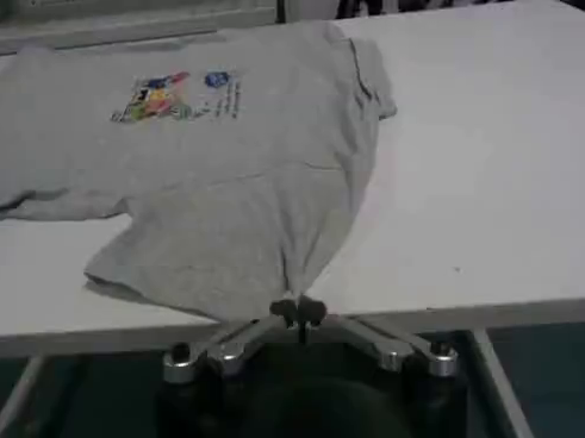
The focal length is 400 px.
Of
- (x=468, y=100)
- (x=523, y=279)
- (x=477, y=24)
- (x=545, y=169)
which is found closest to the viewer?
(x=523, y=279)

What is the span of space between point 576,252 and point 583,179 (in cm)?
7.5

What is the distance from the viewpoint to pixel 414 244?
0.795 ft

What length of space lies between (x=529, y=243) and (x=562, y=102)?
0.18m

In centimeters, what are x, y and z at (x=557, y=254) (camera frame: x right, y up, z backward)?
(15.6, -2.1, -23.2)

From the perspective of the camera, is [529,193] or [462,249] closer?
[462,249]

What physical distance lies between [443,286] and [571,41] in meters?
0.39

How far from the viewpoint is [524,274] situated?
8.78 inches

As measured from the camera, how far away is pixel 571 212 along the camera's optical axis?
25.4 cm

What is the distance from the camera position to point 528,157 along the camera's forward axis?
0.967ft

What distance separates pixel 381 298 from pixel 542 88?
28.8 cm

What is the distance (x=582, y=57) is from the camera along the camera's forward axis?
16.02 inches

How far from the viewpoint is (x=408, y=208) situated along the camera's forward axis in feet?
0.87

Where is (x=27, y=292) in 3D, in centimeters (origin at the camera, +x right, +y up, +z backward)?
(-16.0, -4.4, -23.3)

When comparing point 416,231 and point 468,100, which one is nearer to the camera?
point 416,231

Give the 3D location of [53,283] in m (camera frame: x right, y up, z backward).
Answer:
(-0.146, -0.040, -0.237)

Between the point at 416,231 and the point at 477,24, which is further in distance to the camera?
the point at 477,24

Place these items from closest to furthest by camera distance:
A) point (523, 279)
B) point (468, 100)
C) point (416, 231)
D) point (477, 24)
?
1. point (523, 279)
2. point (416, 231)
3. point (468, 100)
4. point (477, 24)

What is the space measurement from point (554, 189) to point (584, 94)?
150 millimetres

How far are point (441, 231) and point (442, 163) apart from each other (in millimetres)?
71

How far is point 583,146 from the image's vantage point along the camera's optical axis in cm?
30.1

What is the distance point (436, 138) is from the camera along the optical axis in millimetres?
319

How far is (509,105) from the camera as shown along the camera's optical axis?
0.35 meters
